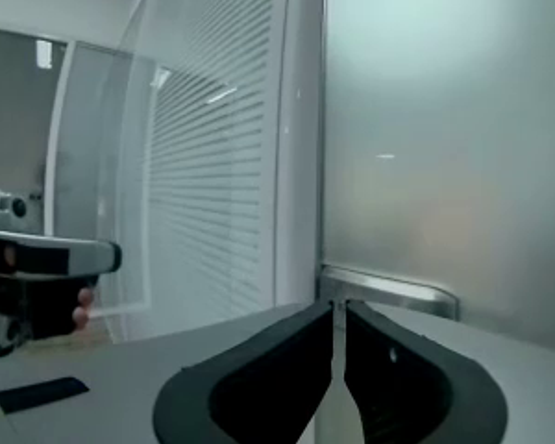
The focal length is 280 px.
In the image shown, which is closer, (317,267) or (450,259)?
(450,259)

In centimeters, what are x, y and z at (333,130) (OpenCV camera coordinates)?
(6.9, -11.3, 32.8)

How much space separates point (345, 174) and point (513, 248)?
0.643ft

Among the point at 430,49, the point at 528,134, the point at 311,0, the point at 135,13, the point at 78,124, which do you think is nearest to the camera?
the point at 528,134

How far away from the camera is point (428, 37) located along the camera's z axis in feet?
0.717

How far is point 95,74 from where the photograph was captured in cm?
182.1

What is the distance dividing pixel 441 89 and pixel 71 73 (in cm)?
248.6

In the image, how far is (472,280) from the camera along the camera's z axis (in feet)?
0.710

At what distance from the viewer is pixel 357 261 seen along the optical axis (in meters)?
0.316

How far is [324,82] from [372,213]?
182 millimetres

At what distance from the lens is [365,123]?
11.48 inches

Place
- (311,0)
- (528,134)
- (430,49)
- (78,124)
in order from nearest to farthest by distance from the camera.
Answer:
(528,134)
(430,49)
(311,0)
(78,124)

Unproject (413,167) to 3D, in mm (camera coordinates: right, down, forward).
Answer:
(135, -51, 252)

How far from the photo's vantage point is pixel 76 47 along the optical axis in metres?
1.692

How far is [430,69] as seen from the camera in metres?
0.224

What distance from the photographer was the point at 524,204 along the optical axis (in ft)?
0.576

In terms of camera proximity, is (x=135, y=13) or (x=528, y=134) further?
(x=135, y=13)

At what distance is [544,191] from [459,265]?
0.099m

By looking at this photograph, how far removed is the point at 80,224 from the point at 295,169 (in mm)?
2213

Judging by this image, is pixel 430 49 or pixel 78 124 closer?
pixel 430 49

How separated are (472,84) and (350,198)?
18.1cm

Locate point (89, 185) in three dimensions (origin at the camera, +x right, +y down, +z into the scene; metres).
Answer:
(-1.412, -0.216, 1.953)

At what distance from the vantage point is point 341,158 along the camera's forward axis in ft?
1.060
